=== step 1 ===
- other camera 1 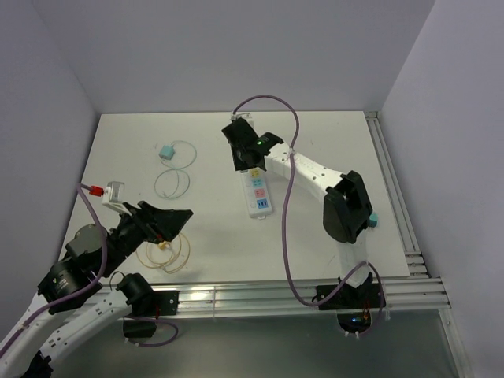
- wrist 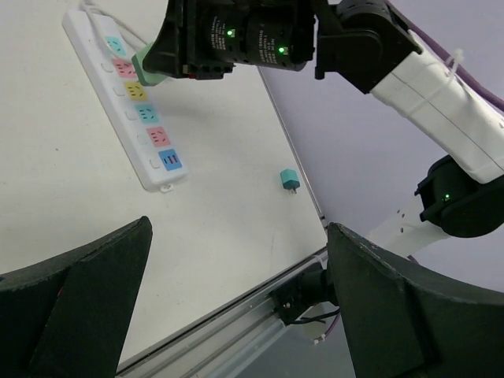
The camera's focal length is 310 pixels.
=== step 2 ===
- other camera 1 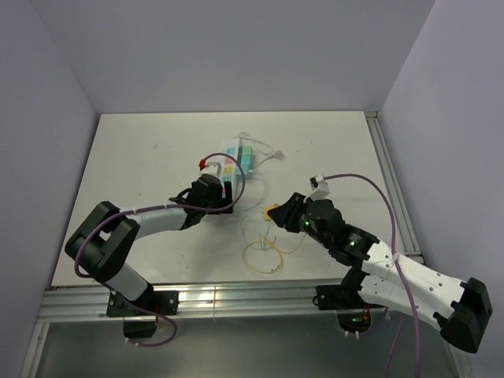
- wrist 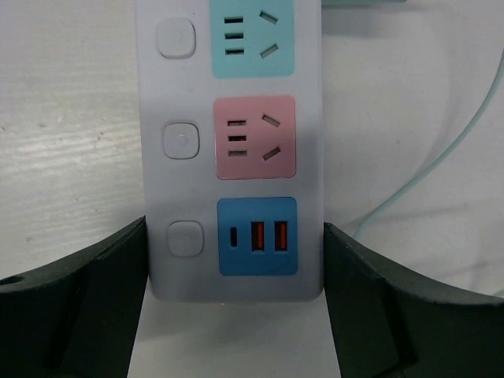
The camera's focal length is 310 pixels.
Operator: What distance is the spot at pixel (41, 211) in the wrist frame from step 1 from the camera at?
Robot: 360 mm
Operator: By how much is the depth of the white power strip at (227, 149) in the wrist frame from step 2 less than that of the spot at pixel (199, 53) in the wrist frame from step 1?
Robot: 195 mm
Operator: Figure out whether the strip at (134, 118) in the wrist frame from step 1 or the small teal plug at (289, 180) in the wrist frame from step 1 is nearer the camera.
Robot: The strip
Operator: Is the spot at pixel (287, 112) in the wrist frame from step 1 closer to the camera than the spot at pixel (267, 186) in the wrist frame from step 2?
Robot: Nope
